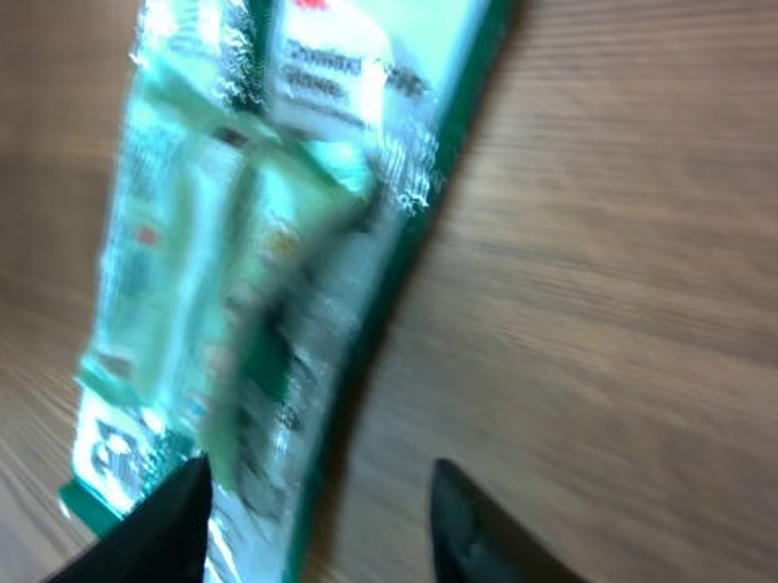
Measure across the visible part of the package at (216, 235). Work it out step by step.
True span ≈ 9.0 cm
Edges: (114, 197), (390, 302)
Span in the image = √((390 - 114)² + (302 - 197)²) = 295 px
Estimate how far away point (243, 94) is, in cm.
16.7
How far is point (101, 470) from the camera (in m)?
0.249
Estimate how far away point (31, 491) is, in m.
0.349
